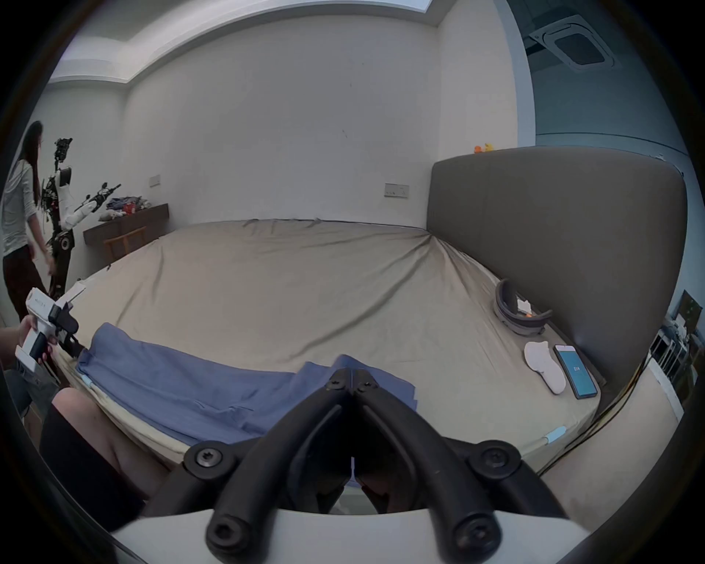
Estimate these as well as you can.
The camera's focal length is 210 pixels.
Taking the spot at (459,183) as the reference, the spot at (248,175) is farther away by 0.38 m.
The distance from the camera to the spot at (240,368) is 0.29 m.
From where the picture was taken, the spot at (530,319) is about 0.37 m away.
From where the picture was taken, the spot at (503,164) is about 0.56 m away.
